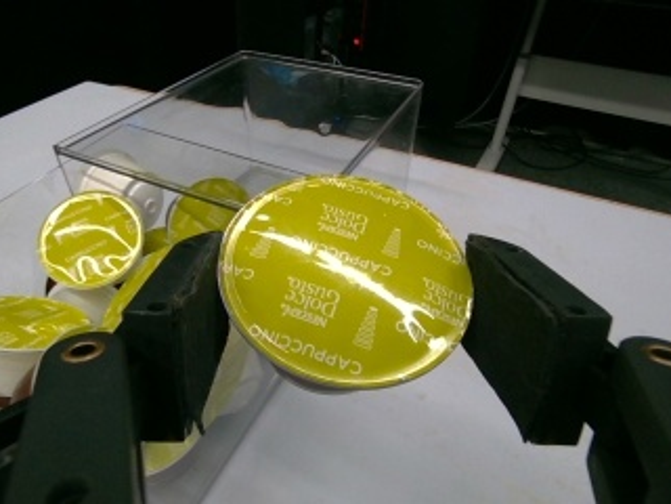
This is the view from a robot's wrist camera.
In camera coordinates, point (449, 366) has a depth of 27.8 centimetres.
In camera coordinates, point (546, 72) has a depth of 167.9 centimetres.
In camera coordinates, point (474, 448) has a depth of 24.0 centimetres.
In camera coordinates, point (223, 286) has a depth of 8.5 centimetres.
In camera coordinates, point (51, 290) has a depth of 22.3 centimetres.
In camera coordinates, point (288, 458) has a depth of 23.0 centimetres.
